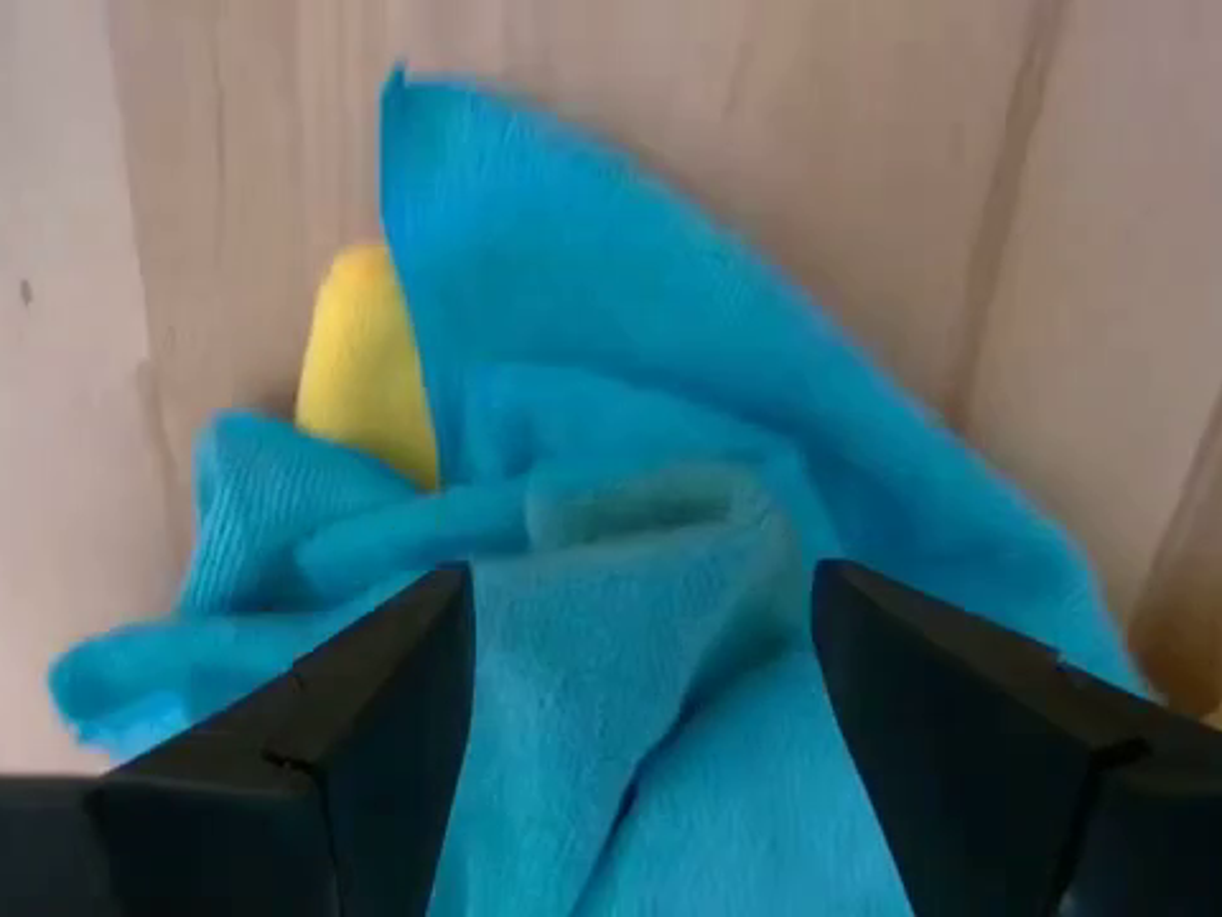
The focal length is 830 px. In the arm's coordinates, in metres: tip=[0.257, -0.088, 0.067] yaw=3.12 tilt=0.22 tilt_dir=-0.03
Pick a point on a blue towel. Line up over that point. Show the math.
Blue towel: at (686, 447)
Spot straight below the gripper: (670, 496)
Error right in the image: about 0.002 m
Error up in the image: about 0.005 m
Image right, in the arm's axes = (cos(yaw), sin(yaw)) = (cos(3.12), sin(3.12)) = (-1.000, 0.022)
Image up, in the arm's axes = (-sin(yaw), cos(yaw)) = (-0.022, -1.000)
Move = error right * image right + error up * image up = 0.002 * (-1.000, 0.022) + 0.005 * (-0.022, -1.000) = (-0.002, -0.005) m
Target = tip + move = (0.257, -0.088) + (-0.002, -0.005) = (0.255, -0.093) m
Distance to move = sqrt((-0.002)^2 + (-0.005)^2) = 0.005 m
Lined up before moving (within 0.02 m)? 0.005 < 0.02, so yes
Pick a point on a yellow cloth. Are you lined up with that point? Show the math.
Yellow cloth: at (362, 403)
Spot straight below the gripper: (670, 496)
Error right in the image: about -0.070 m
Error up in the image: about 0.007 m
Image right, in the arm's axes = (cos(yaw), sin(yaw)) = (cos(3.12), sin(3.12)) = (-1.000, 0.022)
Image up, in the arm's axes = (-sin(yaw), cos(yaw)) = (-0.022, -1.000)
Move = error right * image right + error up * image up = -0.070 * (-1.000, 0.022) + 0.007 * (-0.022, -1.000) = (0.070, -0.009) m
Target = tip + move = (0.257, -0.088) + (0.070, -0.009) = (0.327, -0.097) m
Distance to move = sqrt(0.070^2 + (-0.009)^2) = 0.071 m
Lined up (within 0.02 m)? 0.071 >= 0.02, so no
